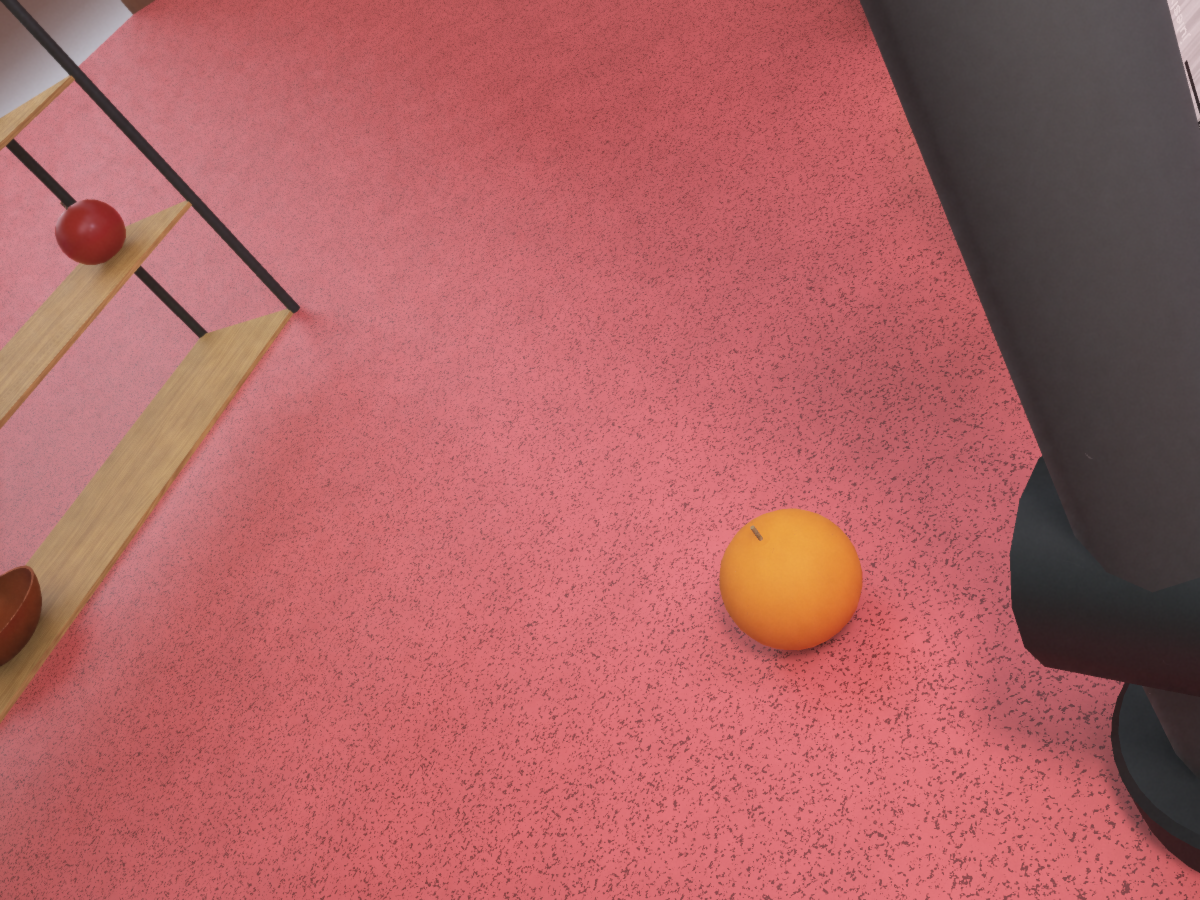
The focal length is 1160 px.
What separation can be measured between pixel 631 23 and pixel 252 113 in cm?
118.1

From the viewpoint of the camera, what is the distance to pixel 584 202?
3.950 feet

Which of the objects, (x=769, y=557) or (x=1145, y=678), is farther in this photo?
(x=769, y=557)

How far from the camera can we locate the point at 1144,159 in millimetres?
279

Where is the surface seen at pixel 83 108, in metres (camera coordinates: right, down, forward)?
(-1.752, -1.158, 3.937)

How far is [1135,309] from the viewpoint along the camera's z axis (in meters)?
0.300

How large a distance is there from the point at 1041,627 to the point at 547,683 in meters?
0.397

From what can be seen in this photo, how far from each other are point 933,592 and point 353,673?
442mm

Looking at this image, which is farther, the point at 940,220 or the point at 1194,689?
the point at 940,220

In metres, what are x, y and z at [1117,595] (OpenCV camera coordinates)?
(0.166, 0.047, 0.373)

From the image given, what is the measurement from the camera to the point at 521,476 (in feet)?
3.009

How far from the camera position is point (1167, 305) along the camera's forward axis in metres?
0.300

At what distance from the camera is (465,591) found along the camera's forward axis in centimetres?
85.3

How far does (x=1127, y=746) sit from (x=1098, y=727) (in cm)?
5.1

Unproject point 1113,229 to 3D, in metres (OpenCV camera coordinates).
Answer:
(0.127, -0.055, 0.287)

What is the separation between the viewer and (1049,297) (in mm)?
304

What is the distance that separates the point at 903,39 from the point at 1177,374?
0.119 metres

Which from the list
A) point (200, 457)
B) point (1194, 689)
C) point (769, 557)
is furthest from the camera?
point (200, 457)

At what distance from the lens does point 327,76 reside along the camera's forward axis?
2250mm

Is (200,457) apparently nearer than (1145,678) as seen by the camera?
No

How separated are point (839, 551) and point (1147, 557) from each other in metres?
0.257

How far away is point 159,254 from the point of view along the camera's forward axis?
6.633 ft

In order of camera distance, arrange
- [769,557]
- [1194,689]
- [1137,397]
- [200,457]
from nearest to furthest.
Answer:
[1137,397] → [1194,689] → [769,557] → [200,457]
